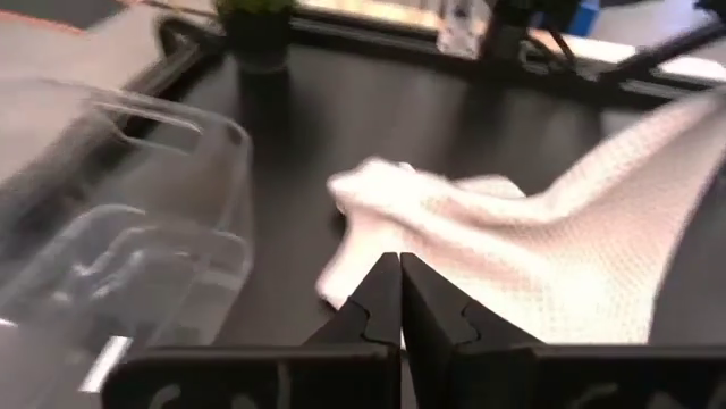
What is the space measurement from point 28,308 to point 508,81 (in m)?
0.542

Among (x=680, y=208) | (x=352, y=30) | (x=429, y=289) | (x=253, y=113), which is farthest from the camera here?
(x=352, y=30)

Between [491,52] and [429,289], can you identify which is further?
[491,52]

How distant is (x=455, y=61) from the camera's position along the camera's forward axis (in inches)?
19.55

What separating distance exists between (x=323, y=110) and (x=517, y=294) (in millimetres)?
281

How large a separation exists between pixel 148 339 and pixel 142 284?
0.141 ft

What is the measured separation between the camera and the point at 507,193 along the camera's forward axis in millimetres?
345

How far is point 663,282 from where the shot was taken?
0.298 meters

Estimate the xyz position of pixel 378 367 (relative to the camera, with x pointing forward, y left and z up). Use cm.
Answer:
(3.5, -0.1, -1.5)

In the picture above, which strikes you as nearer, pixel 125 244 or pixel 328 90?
pixel 125 244

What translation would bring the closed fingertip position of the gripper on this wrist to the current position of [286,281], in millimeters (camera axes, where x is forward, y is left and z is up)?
(167, 70, -36)

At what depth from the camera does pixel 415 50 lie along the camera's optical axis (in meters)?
0.501

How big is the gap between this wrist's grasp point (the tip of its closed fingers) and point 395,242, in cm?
19.3

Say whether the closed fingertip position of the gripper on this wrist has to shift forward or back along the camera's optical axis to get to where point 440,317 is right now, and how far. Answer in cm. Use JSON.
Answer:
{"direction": "back", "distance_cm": 4.2}

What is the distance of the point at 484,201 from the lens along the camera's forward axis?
311mm

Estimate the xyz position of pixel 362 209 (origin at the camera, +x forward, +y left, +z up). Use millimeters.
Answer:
(311, 3, -1)

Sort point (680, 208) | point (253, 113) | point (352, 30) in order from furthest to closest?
1. point (352, 30)
2. point (253, 113)
3. point (680, 208)

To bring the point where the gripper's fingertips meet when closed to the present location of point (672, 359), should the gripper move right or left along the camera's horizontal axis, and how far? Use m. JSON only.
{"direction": "right", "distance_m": 0.019}

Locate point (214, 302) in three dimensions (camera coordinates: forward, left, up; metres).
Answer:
(0.256, 0.106, -0.066)

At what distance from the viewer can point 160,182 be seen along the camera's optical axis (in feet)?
1.052

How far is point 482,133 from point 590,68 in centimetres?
20.2

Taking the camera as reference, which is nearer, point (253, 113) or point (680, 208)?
point (680, 208)

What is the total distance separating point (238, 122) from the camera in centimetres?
39.8

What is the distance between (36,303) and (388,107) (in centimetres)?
36.2

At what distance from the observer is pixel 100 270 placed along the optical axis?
0.269m

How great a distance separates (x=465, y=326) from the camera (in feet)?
0.210

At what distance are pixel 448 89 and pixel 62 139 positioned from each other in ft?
1.308
